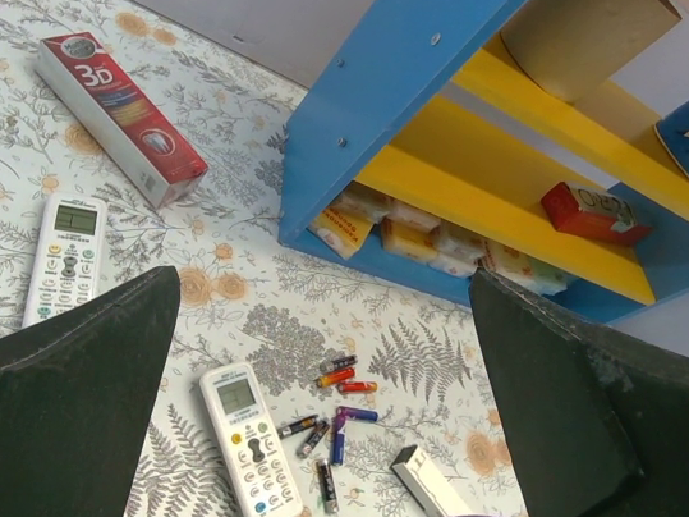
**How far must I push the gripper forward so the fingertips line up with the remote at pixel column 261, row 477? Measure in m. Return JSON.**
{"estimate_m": 0.013}

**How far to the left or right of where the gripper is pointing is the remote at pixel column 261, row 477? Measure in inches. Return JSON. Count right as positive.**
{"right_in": -2.1}

